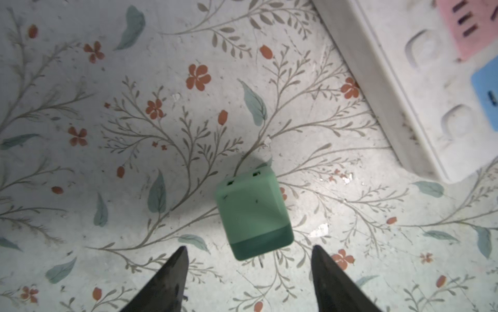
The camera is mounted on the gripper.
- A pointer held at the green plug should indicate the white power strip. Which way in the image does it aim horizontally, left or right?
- right
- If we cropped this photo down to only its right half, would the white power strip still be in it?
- yes
